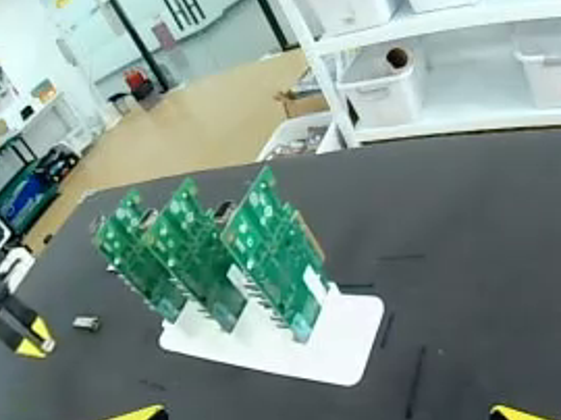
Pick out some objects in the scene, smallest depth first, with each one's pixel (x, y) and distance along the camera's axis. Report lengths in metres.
1. green circuit board: [269, 240]; 0.286 m
2. green circuit board: [185, 235]; 0.314 m
3. green circuit board: [121, 238]; 0.338 m
4. white plastic stand: [341, 342]; 0.347 m
5. white storage bin: [383, 94]; 1.549 m

